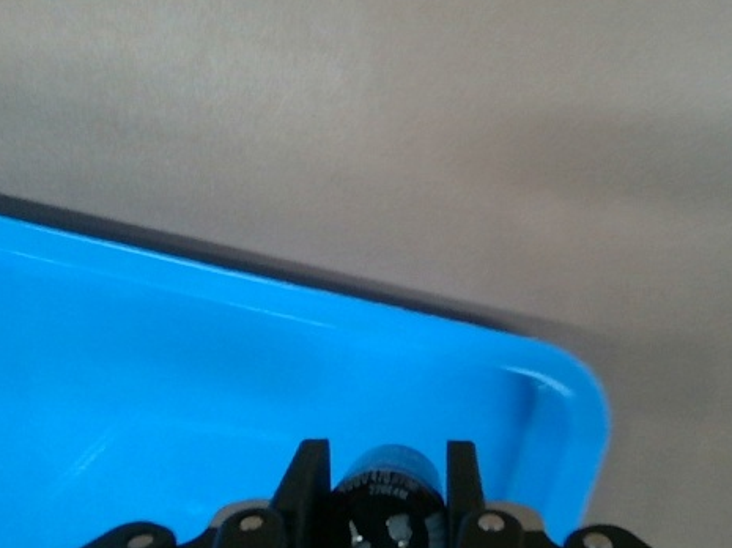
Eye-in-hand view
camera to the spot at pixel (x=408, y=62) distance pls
23.6 cm.
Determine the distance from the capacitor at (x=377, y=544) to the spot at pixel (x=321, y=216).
15.5 cm.
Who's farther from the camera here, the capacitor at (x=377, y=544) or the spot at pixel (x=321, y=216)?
The spot at pixel (x=321, y=216).
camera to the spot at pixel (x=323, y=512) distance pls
13.0 cm.
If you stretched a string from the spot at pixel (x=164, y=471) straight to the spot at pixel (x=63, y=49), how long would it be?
19.1 cm.
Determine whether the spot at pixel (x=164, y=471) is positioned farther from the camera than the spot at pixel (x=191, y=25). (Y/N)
Y.
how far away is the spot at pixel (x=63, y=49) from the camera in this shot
25.6 cm.
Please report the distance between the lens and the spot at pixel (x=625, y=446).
26.3 cm.
